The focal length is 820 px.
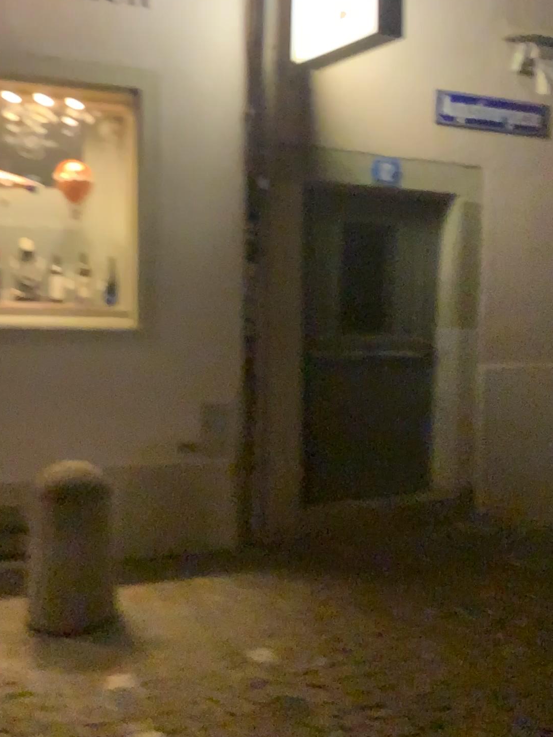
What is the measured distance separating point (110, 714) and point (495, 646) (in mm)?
1591

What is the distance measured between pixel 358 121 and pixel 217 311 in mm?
1440

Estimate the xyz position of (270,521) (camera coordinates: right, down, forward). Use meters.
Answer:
(-0.03, 0.89, 4.84)

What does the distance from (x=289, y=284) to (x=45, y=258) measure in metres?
1.41

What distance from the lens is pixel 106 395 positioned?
4.35 m

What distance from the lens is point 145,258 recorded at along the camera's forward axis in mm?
4342

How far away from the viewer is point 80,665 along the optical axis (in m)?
3.21

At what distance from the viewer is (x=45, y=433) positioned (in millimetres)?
4263

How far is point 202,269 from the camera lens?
14.7ft

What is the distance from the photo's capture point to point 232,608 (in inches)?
148

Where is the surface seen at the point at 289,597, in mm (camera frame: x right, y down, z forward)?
(62, 1068, 3910)

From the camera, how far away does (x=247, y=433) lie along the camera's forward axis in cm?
471

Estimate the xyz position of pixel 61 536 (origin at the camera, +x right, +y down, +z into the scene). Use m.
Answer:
(-0.92, 0.71, 3.54)

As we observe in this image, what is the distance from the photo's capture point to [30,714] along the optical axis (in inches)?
113

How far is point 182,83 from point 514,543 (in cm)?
315

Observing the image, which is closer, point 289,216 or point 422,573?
point 422,573

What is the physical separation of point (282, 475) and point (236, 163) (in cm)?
183

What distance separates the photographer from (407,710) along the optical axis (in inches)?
117

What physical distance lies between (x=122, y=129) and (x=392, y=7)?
1.54 metres

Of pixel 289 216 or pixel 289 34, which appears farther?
pixel 289 216
